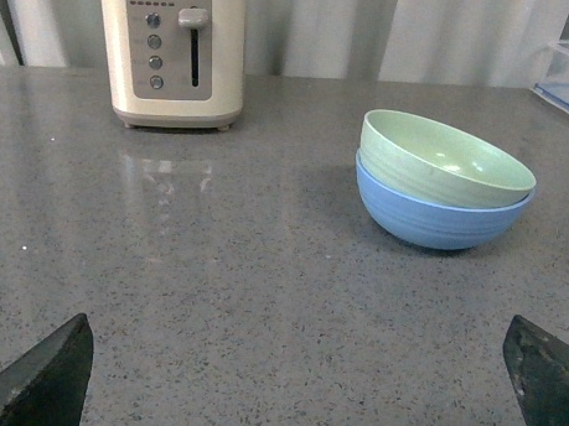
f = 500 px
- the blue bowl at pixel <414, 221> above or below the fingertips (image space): above
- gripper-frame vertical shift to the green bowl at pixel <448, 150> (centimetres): 8.8 down
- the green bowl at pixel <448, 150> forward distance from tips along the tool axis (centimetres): 33.5
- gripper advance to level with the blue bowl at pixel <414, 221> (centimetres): 23.2
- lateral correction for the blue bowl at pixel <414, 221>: right
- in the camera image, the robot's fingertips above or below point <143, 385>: above
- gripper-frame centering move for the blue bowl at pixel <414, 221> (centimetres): 11.1 right and 10.3 down
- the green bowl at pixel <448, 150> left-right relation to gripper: right
